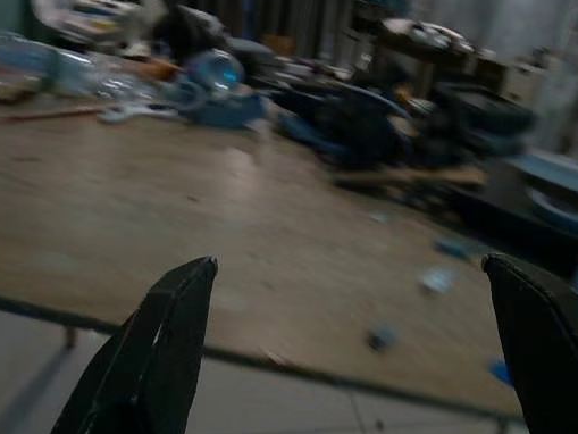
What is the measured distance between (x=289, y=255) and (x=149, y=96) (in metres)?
0.466

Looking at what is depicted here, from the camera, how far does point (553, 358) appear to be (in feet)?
0.256

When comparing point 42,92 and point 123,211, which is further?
point 42,92

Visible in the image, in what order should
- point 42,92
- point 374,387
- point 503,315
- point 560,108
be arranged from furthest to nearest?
point 560,108 → point 42,92 → point 374,387 → point 503,315

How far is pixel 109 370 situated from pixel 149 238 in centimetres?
29.6

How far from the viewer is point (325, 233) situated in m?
0.404

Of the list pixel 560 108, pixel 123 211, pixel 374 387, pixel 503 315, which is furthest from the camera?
pixel 560 108

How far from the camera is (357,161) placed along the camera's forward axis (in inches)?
20.85

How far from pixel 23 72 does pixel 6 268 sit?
38.4 cm

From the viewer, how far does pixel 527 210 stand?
423mm

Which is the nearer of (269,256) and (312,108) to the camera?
(269,256)

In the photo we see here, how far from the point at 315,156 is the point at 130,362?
21.04 inches

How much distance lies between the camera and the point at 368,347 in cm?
27.8

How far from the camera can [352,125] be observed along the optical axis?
0.515 m

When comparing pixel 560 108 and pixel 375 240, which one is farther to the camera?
pixel 560 108

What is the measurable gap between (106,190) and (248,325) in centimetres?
21.5

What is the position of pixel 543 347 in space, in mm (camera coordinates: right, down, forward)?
(46, 23, 82)

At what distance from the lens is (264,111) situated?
0.655 meters

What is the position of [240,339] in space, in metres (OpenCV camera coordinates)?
(-0.028, 0.070, 0.271)

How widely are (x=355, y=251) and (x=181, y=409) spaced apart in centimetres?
30.3

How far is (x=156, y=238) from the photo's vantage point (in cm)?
36.0

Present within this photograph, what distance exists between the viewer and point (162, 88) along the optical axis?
71.8cm

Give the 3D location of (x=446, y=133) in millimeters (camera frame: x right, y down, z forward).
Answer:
(182, -96, 525)
